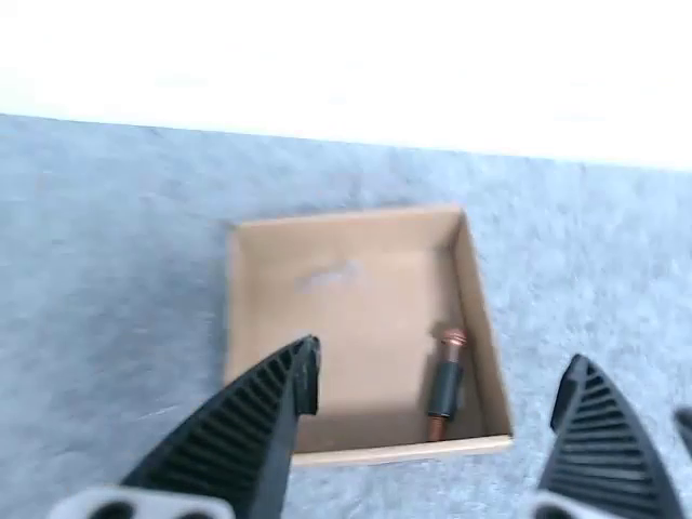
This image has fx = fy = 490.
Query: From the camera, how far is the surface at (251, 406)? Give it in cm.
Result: About 9.9 centimeters.
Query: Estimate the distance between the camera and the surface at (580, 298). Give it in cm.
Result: About 33.6 centimeters.
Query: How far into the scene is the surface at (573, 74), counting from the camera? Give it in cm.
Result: About 35.6 centimeters.
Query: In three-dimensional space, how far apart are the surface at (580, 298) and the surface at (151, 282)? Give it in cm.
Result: About 30.2 centimeters.
